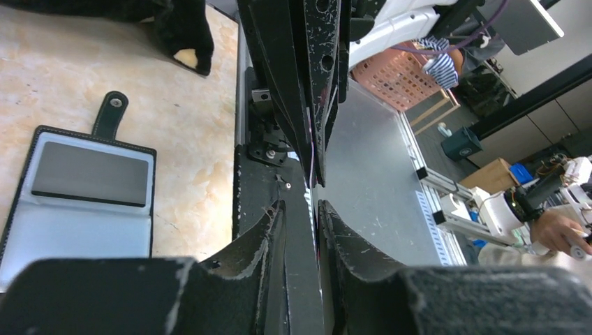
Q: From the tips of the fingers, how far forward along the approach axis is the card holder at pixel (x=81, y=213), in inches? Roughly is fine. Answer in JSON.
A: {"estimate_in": 2}
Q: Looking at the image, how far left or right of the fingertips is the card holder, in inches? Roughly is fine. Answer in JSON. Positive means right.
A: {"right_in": -7}
